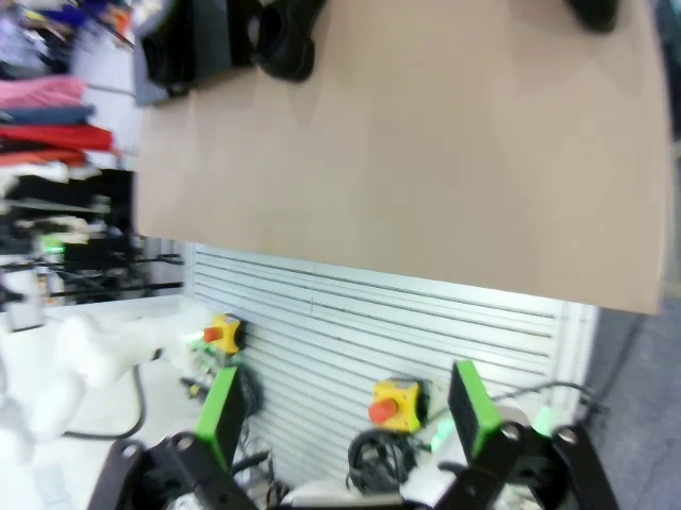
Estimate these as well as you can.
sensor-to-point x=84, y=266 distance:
2.65 m
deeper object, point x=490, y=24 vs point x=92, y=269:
point x=92, y=269
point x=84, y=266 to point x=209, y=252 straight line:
2.35 m
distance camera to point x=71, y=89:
1.59 m
